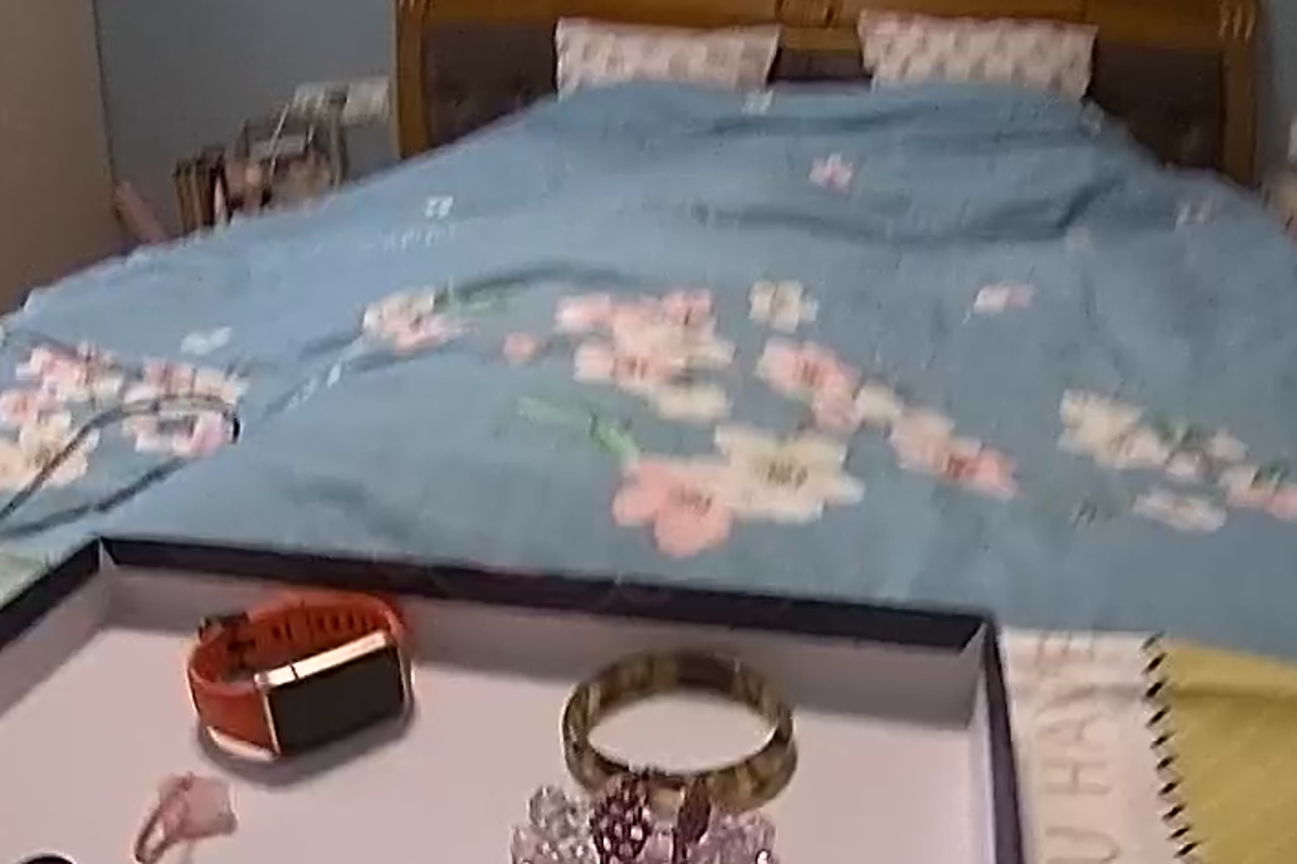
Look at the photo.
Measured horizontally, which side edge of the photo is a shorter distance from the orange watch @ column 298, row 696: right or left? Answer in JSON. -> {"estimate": "left"}
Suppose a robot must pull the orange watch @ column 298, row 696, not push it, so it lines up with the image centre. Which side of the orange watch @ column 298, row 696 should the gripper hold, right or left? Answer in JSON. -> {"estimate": "right"}
